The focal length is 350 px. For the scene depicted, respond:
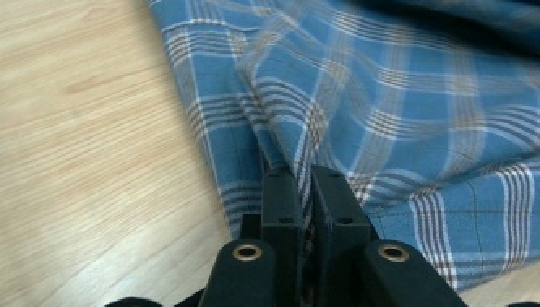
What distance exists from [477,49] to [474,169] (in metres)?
0.097

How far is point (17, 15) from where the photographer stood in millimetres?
215

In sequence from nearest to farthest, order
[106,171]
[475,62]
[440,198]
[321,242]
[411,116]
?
[321,242]
[440,198]
[106,171]
[411,116]
[475,62]

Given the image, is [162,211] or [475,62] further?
[475,62]

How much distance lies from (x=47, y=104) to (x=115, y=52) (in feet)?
0.160

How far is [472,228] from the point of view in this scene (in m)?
0.125

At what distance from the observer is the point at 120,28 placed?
0.704 feet

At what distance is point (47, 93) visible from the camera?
0.180m

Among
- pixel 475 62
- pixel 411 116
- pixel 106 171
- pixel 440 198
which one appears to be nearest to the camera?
pixel 440 198

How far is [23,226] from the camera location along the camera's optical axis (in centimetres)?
13.8

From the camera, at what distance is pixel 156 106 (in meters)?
0.181

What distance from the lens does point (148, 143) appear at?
0.167 meters

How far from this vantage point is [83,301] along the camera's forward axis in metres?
0.124

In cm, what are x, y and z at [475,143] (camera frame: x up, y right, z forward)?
(0.4, 9.3, 16.0)

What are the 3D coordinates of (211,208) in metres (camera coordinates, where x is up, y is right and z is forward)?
(-0.023, -0.025, 0.147)

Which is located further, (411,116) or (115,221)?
(411,116)

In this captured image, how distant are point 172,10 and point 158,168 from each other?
9.6 cm

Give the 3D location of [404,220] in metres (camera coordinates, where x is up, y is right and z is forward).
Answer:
(-0.024, 0.048, 0.125)

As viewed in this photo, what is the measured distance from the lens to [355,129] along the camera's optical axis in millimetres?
167

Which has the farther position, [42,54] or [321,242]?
[42,54]

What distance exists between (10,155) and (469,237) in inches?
7.57

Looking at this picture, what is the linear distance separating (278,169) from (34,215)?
105mm

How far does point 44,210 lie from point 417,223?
0.147 meters
